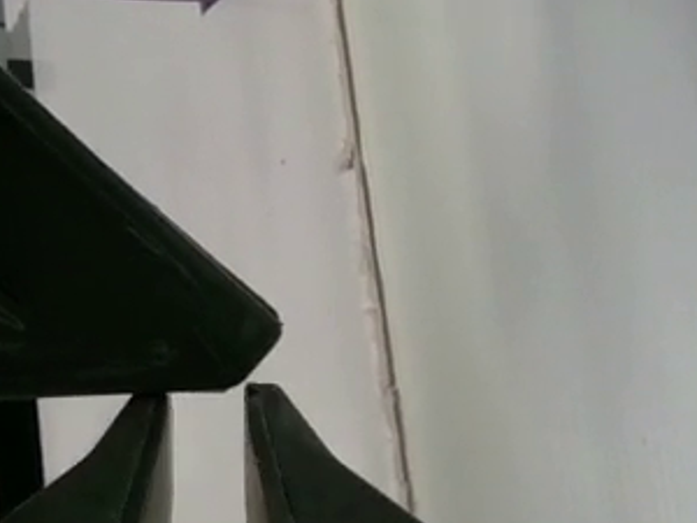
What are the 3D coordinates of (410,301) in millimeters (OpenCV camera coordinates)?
(24, 16, 380)

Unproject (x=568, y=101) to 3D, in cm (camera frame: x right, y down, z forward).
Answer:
(6.9, -5.1, 30.5)

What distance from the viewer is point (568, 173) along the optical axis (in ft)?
1.01

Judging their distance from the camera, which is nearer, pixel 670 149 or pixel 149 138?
pixel 670 149

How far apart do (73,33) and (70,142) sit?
0.67 m

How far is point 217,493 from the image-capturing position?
0.53 metres

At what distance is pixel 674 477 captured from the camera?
276 millimetres

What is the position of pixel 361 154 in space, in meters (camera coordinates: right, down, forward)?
(0.004, -0.047, 0.404)

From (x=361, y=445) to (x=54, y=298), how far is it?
0.29 meters

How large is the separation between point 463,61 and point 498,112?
0.03 meters

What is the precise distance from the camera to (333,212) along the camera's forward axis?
418 mm

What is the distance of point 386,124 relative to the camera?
38.8 cm

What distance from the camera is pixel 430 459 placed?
371 mm

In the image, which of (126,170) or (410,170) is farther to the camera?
(126,170)

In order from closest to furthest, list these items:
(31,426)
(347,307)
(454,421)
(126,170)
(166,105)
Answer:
(454,421)
(347,307)
(166,105)
(126,170)
(31,426)

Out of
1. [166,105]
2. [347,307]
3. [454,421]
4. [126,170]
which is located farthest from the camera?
[126,170]

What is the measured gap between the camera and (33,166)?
120 millimetres

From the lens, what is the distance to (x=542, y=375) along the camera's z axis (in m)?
0.32

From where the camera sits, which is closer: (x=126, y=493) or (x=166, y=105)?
(x=126, y=493)

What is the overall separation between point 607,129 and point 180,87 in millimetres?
326

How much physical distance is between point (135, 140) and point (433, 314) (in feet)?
1.09

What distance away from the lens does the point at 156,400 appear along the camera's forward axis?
13.1cm

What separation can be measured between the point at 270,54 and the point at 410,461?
210 mm
